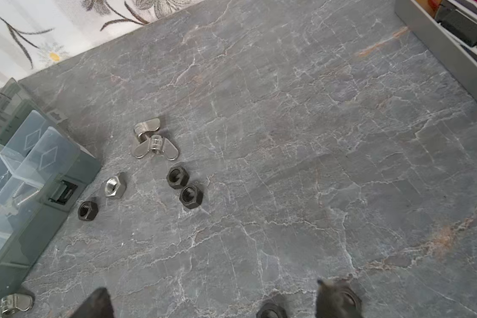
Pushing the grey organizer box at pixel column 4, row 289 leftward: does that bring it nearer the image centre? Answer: No
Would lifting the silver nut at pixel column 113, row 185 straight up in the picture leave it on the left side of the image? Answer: Yes
